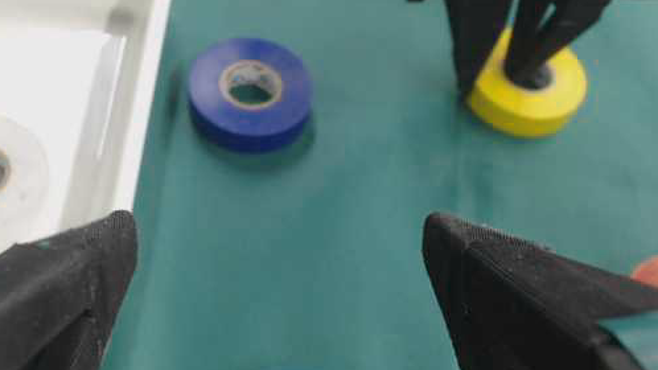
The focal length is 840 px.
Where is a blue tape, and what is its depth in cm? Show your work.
Location: (235, 127)
Edge pixels: (189, 95), (311, 95)
Apparent size = 311 - 189 = 122 px
Physical size: about 7.1 cm
Depth = focal length * physical size / apparent size = 840 * 7.1 / 122 = 48.9 cm
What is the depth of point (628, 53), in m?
0.567
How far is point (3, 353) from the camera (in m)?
0.108
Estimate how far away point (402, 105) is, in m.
0.522
